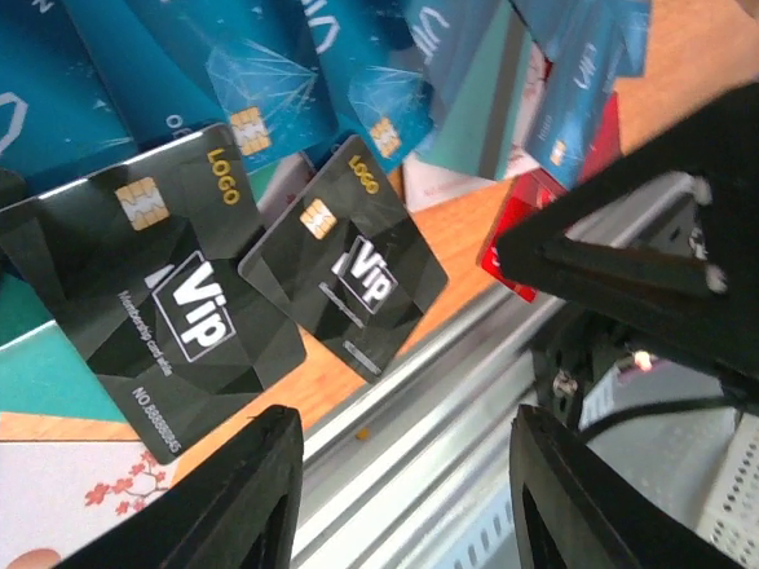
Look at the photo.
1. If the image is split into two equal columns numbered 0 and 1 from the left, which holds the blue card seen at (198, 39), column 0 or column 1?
Column 0
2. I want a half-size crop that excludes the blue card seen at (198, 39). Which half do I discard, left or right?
Left
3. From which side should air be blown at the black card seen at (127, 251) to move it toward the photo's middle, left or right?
Left
